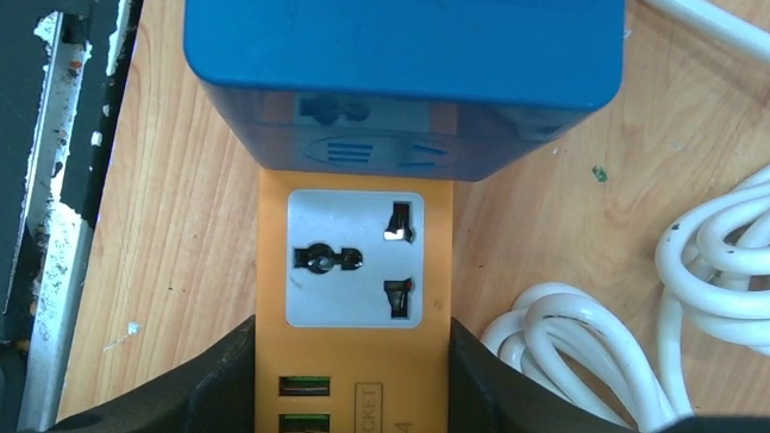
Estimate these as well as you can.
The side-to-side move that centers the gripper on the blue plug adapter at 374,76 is six millimetres right.
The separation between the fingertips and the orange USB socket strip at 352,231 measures thirty-nine millimetres.
